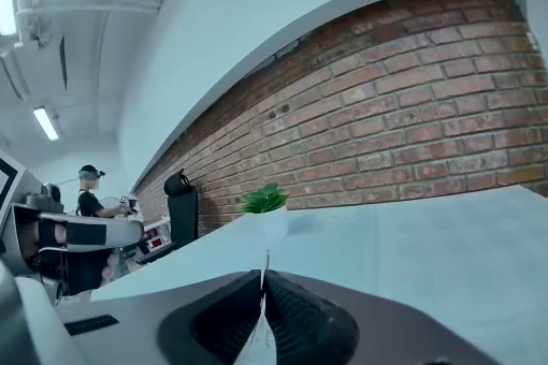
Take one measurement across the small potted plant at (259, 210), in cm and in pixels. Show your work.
Actual span ≈ 13.1 cm
Opposite edges: (242, 210), (286, 211)
Apparent span = √((286 − 242)² + (211 − 210)²) = 44 px
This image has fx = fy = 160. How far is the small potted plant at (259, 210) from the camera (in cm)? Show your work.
Distance = focal length × actual span / apparent span = 160 × 13.1 / 44 = 47.6 cm
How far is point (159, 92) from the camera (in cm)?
104.3
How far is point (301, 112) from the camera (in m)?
0.596
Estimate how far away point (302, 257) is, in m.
0.354
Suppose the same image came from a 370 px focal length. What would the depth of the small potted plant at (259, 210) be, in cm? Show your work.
Distance = focal length × actual span / apparent span = 370 × 13.1 / 44 = 110.2 cm
